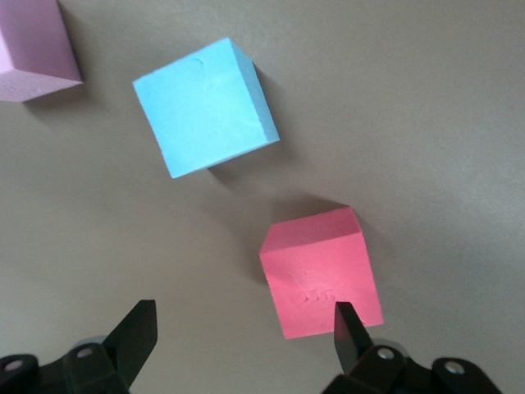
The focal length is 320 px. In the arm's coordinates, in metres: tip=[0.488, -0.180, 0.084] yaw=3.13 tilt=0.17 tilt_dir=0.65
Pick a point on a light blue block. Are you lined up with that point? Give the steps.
Light blue block: at (204, 107)
Spot straight below the gripper: (268, 255)
Gap right in the picture ≈ -0.025 m
Gap up in the picture ≈ 0.110 m
Picture right, in the arm's axes = (cos(yaw), sin(yaw)) = (cos(3.13), sin(3.13)) = (-1.000, 0.012)
Picture up, in the arm's axes = (-sin(yaw), cos(yaw)) = (-0.012, -1.000)
Move = gap right · picture right + gap up · picture up = -0.025 · (-1.000, 0.012) + 0.110 · (-0.012, -1.000) = (0.024, -0.110) m
Goal = tip + move = (0.488, -0.180) + (0.024, -0.110) = (0.512, -0.290) m
Length of the move = √(0.024² + (-0.110)²) = 0.113 m
Lined up (within 0.02 m)? 0.113 ≥ 0.02, so no
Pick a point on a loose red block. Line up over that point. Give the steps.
Loose red block: at (320, 271)
Spot straight below the gripper: (268, 255)
Gap right in the picture ≈ 0.039 m
Gap up in the picture ≈ 0.014 m, ignoring height (the point only appears below the landing spot because of the viewpoint)
Picture right, in the arm's axes = (cos(yaw), sin(yaw)) = (cos(3.13), sin(3.13)) = (-1.000, 0.012)
Picture up, in the arm's axes = (-sin(yaw), cos(yaw)) = (-0.012, -1.000)
Move = gap right · picture right + gap up · picture up = 0.039 · (-1.000, 0.012) + 0.014 · (-0.012, -1.000) = (-0.039, -0.014) m
Goal = tip + move = (0.488, -0.180) + (-0.039, -0.014) = (0.449, -0.194) m
Length of the move = √((-0.039)² + (-0.014)²) = 0.041 m
Lined up already (within 0.02 m)? 0.041 ≥ 0.02, so no
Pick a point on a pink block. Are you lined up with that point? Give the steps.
Pink block: at (33, 44)
Spot straight below the gripper: (268, 255)
Gap right in the picture ≈ -0.147 m
Gap up in the picture ≈ 0.156 m
Picture right, in the arm's axes = (cos(yaw), sin(yaw)) = (cos(3.13), sin(3.13)) = (-1.000, 0.012)
Picture up, in the arm's axes = (-sin(yaw), cos(yaw)) = (-0.012, -1.000)
Move = gap right · picture right + gap up · picture up = -0.147 · (-1.000, 0.012) + 0.156 · (-0.012, -1.000) = (0.145, -0.158) m
Goal = tip + move = (0.488, -0.180) + (0.145, -0.158) = (0.633, -0.338) m
Length of the move = √(0.145² + (-0.158)²) = 0.214 m
Lined up (within 0.02 m)? 0.214 ≥ 0.02, so no
